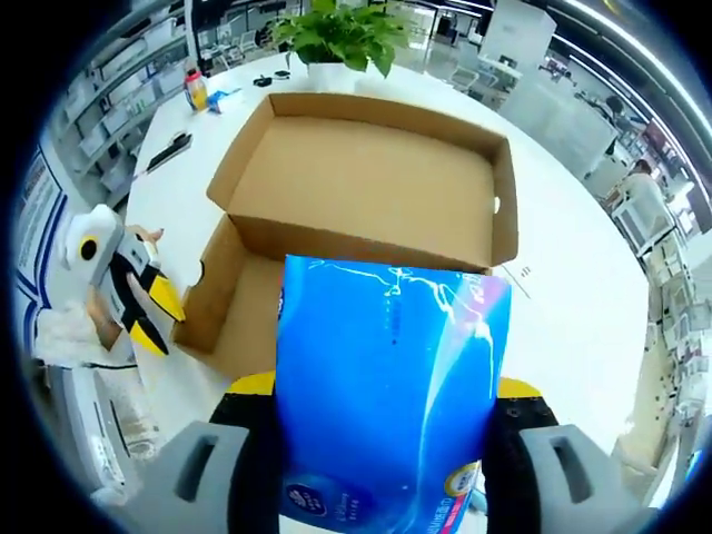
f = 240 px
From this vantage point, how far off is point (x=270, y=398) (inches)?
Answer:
3.0 in
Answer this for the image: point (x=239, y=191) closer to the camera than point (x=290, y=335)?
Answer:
no
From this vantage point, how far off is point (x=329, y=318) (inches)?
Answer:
3.0 in
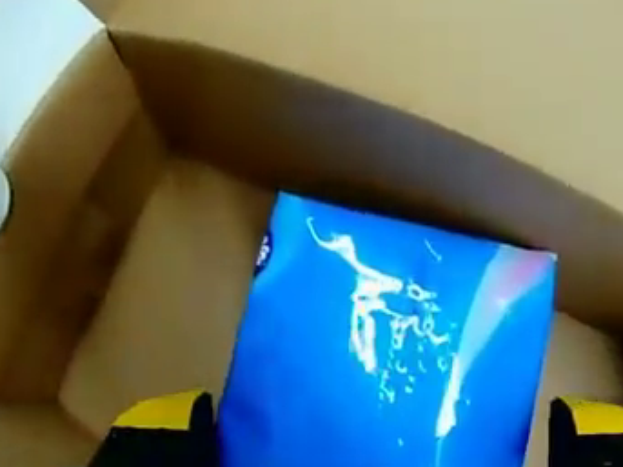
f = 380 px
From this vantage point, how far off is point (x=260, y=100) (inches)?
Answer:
4.4 in
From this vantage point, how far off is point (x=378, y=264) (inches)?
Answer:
4.3 in
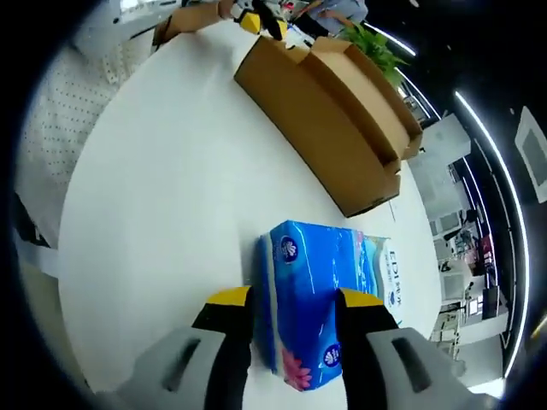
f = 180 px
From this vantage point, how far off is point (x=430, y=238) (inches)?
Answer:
27.9 in
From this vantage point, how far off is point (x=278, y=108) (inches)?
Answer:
8.9 in
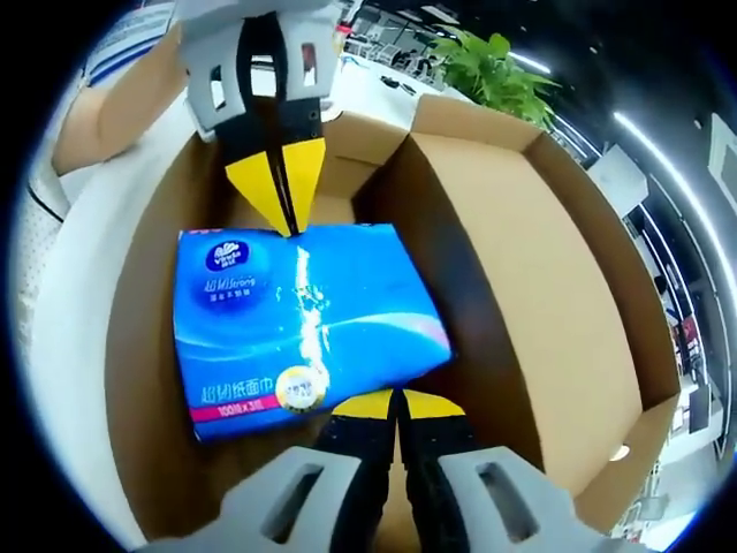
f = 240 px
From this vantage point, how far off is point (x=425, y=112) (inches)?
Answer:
6.5 in
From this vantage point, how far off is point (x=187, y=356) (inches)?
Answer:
2.6 in
